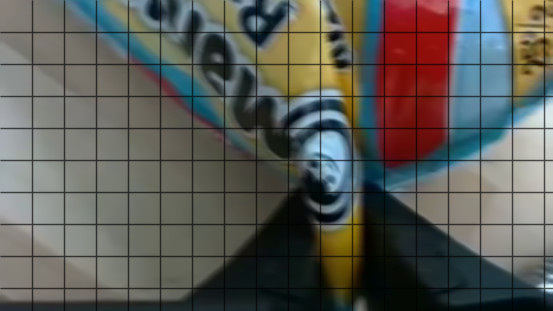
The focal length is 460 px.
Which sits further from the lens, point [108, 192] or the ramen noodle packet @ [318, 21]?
point [108, 192]
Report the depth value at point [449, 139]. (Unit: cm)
8.9
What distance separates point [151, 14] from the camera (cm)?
8.8
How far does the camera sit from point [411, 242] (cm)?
7.6
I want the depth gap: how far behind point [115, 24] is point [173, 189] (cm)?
2.7
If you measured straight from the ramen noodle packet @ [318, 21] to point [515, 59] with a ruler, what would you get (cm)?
3.9
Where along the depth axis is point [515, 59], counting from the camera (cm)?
8.3
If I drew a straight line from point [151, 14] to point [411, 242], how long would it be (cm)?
6.4
